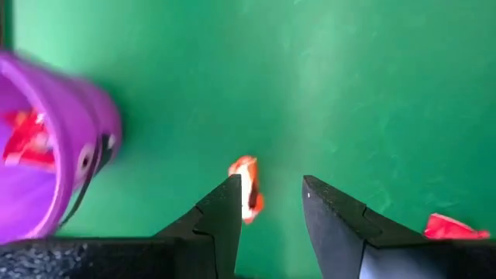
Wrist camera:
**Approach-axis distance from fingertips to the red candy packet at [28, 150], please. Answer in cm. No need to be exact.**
Still 13 centimetres.

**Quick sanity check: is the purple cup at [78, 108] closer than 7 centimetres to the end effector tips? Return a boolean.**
False

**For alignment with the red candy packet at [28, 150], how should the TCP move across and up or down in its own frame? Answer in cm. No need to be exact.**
You'd move 23 centimetres left and 4 centimetres down.

